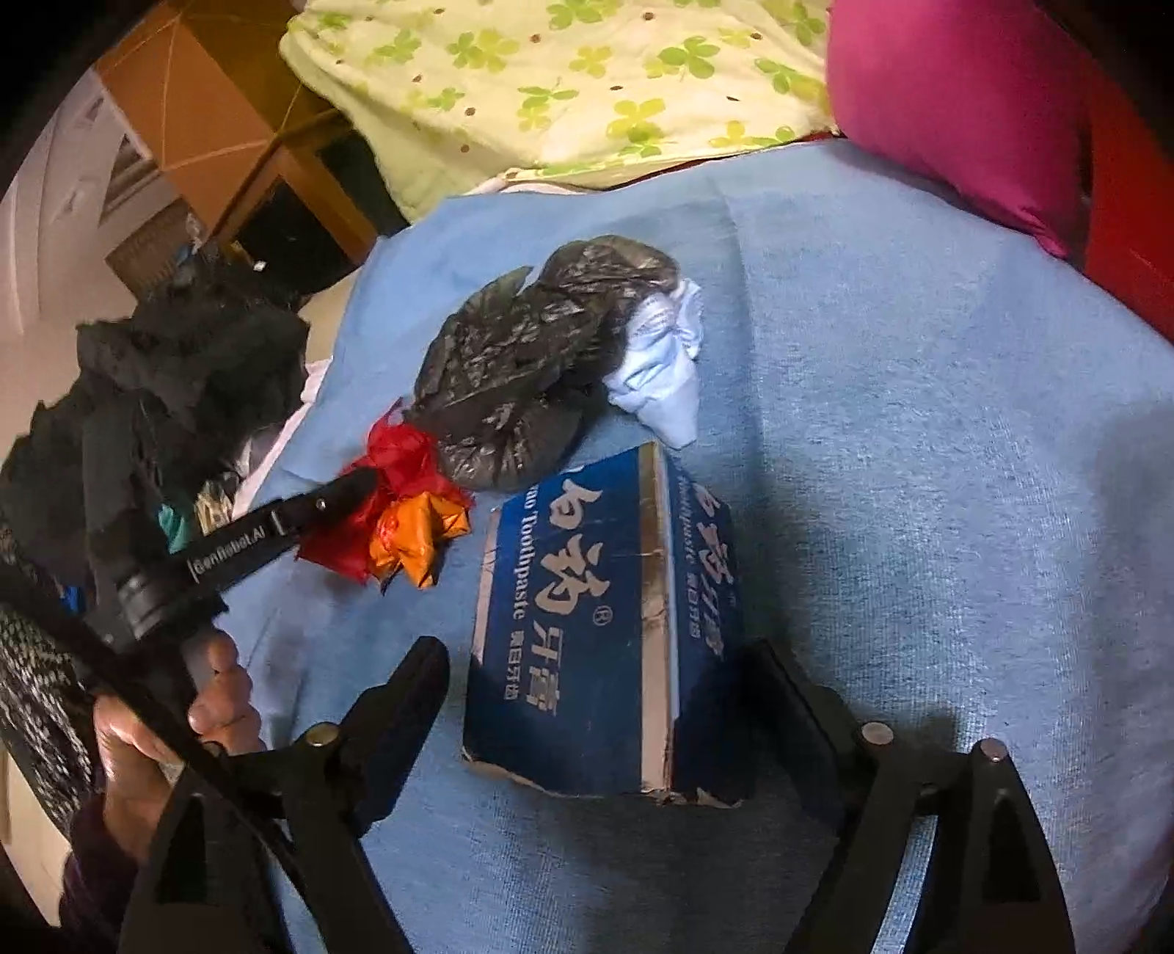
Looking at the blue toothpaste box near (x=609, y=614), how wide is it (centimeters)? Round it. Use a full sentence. The real-world width of the blue toothpaste box near (x=609, y=614) is close to 7 centimeters.
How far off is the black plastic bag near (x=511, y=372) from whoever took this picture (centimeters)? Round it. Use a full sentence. Seen from the camera, the black plastic bag near (x=511, y=372) lies at a depth of 14 centimeters.
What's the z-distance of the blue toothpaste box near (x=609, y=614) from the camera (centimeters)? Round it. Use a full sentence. The camera is separated from the blue toothpaste box near (x=609, y=614) by 10 centimeters.
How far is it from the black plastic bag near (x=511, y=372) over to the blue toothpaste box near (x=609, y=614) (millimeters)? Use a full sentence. The black plastic bag near (x=511, y=372) and the blue toothpaste box near (x=609, y=614) sit about 90 millimeters from each other.
